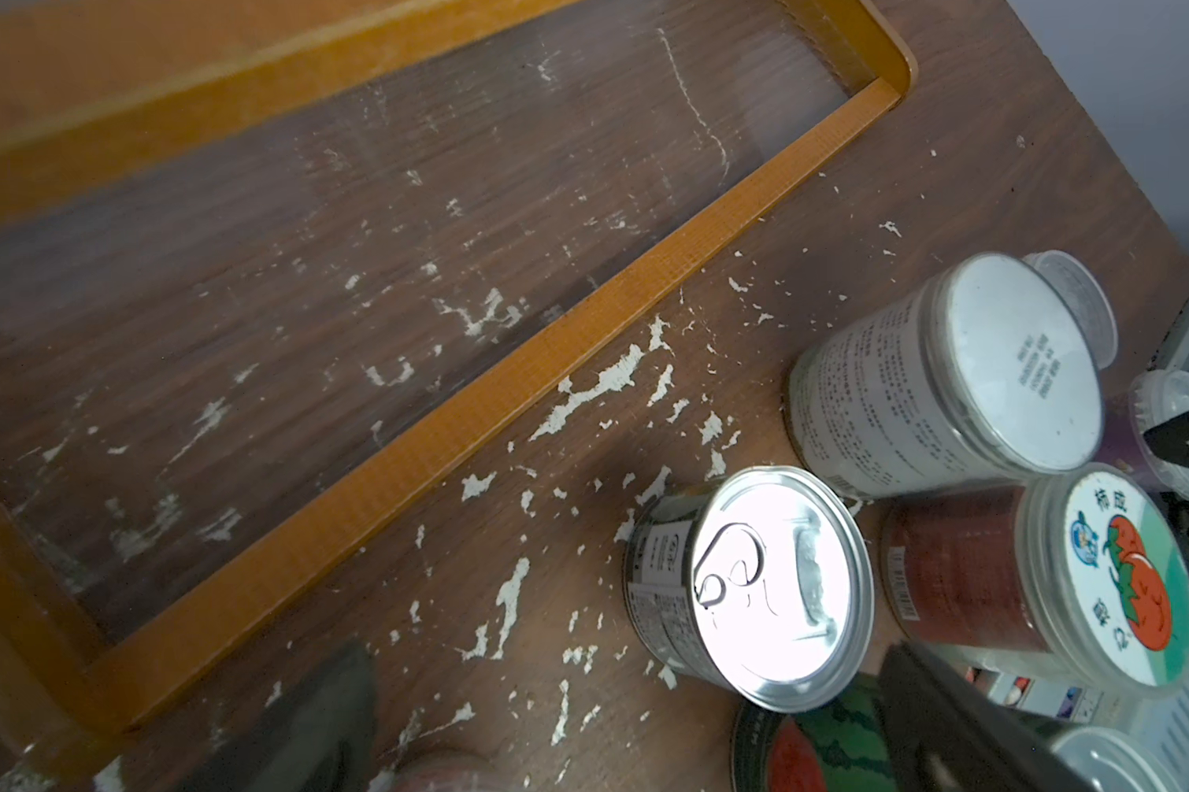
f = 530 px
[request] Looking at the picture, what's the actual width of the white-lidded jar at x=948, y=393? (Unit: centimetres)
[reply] 7.7 centimetres
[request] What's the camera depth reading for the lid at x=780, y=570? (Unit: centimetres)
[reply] 18.5 centimetres
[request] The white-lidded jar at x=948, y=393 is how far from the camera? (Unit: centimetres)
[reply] 19.6 centimetres
